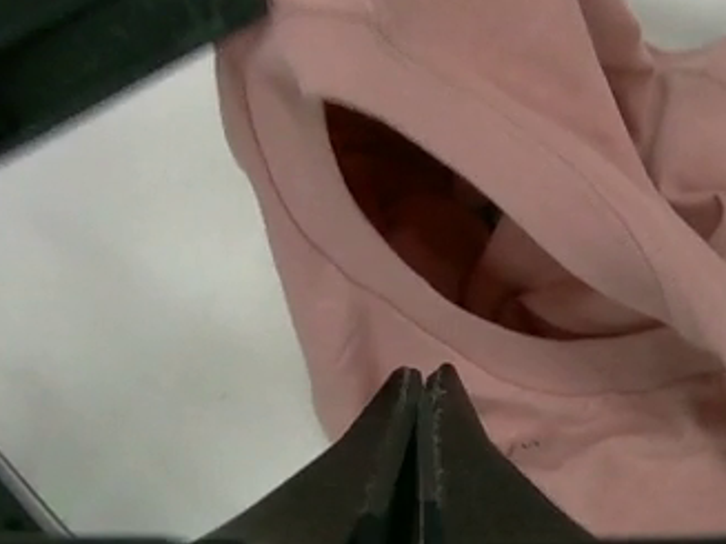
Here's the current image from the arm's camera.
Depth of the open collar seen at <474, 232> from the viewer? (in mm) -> 388 mm
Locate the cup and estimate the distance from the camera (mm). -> not visible
